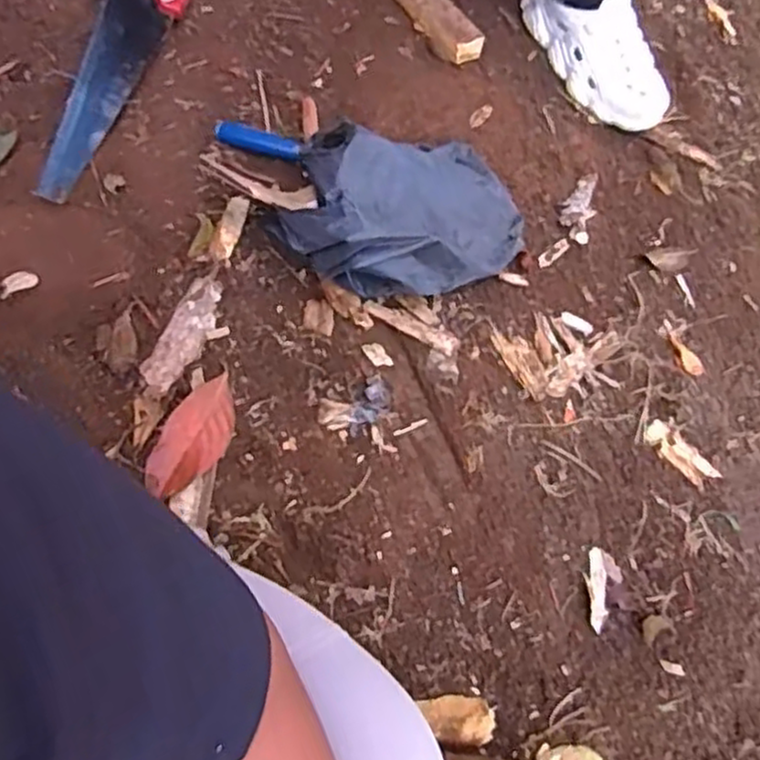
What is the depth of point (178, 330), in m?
0.717
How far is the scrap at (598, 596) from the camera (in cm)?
70.3
